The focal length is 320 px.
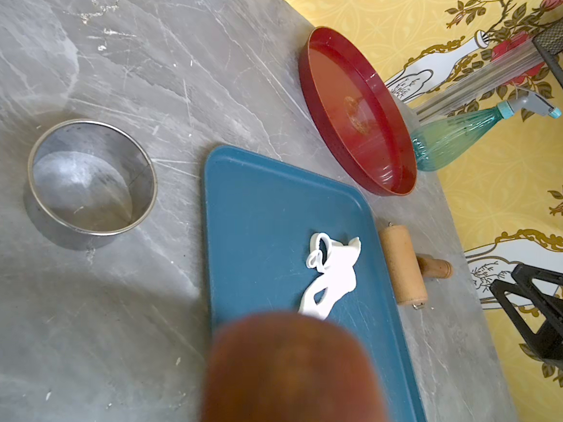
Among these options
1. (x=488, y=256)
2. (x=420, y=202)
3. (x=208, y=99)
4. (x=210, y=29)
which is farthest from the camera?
(x=488, y=256)

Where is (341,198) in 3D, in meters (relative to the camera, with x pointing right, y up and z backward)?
(0.079, 0.017, -0.435)

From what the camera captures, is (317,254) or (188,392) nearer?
(188,392)

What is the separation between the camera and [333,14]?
2.024 feet

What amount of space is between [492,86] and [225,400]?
0.962 meters

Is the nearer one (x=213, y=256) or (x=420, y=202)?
(x=213, y=256)

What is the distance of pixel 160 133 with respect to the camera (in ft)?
0.875

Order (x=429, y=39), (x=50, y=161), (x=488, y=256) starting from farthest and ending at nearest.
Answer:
(x=488, y=256) > (x=429, y=39) > (x=50, y=161)

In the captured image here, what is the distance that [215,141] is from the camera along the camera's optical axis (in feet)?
1.018

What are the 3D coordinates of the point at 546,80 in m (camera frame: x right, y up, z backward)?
(0.586, 0.273, -0.742)

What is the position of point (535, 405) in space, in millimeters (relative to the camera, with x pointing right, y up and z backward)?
(482, -345, -672)

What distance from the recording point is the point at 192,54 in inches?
12.88

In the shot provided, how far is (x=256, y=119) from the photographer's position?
368 millimetres

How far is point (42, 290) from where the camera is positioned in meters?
0.176

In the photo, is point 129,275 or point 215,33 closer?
point 129,275

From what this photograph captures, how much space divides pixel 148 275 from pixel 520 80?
0.920m

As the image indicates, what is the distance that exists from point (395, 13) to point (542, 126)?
405 millimetres

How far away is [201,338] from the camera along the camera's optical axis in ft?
0.772

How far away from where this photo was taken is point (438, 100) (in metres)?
0.881

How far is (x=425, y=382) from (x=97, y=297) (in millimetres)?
408

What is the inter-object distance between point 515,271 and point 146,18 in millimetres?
419

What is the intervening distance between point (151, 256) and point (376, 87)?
58.1 cm

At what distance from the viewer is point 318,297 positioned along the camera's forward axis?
0.333 meters
